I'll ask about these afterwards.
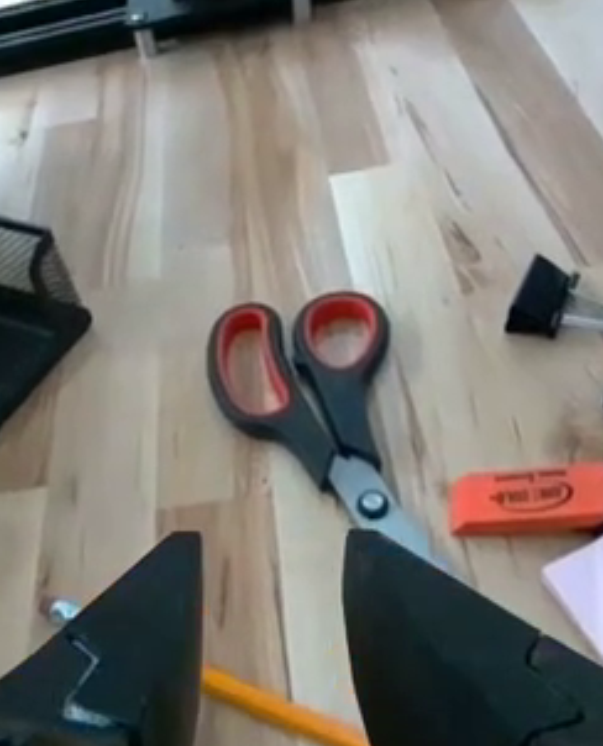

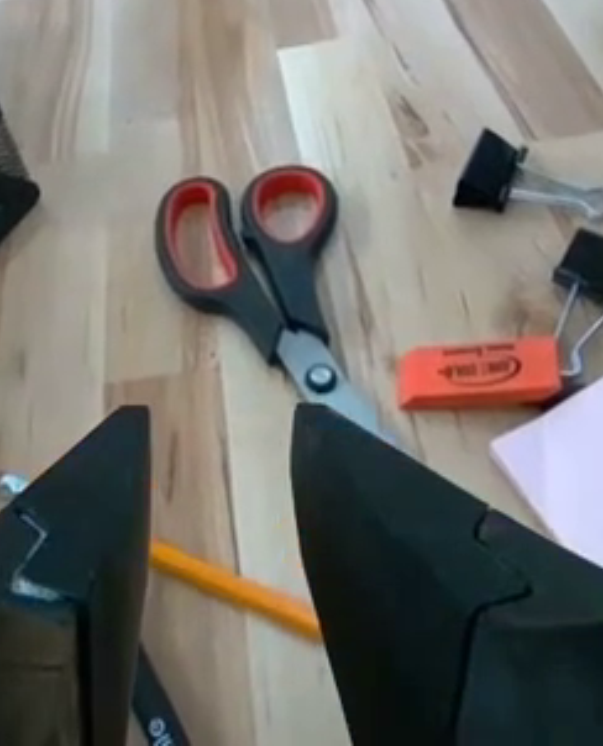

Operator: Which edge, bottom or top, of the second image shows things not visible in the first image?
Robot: bottom
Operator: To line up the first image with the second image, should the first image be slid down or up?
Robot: up
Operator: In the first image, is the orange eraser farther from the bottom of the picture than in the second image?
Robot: no
